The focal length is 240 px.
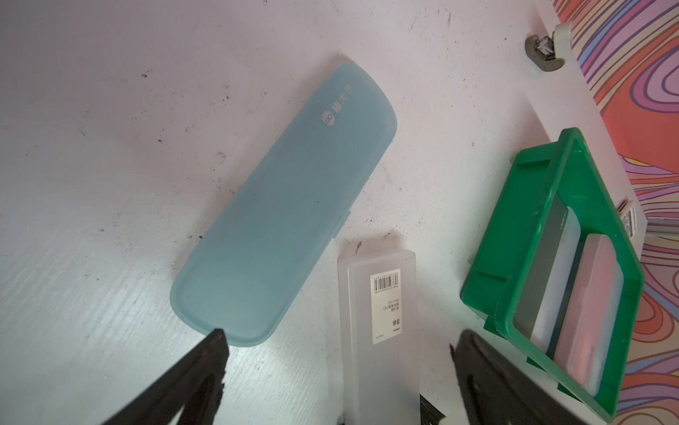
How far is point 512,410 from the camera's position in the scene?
0.206 ft

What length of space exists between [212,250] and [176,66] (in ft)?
0.373

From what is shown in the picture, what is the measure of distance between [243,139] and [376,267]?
0.141m

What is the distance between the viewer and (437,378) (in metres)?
0.274

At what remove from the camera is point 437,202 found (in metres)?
0.266

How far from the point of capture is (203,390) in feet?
0.271

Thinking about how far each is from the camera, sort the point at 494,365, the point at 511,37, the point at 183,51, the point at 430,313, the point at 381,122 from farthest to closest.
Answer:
1. the point at 511,37
2. the point at 430,313
3. the point at 381,122
4. the point at 183,51
5. the point at 494,365

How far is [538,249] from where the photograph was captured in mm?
315

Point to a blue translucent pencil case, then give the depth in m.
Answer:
(282,205), 0.169 m

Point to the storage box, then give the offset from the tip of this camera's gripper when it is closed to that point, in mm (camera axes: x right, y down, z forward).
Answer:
(532, 154), offset (251, -117, 215)

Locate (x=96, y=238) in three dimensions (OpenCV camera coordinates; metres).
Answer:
(-0.142, 0.016, 0.138)

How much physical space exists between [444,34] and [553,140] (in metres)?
0.275

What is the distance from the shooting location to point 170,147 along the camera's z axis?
153 millimetres

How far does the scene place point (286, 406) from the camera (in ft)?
0.631

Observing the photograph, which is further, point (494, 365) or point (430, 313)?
point (430, 313)

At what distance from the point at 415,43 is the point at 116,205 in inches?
11.13

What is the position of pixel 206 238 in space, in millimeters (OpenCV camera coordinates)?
(-85, 18, 150)

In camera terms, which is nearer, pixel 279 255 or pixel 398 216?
pixel 279 255

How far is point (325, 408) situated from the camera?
0.682 ft
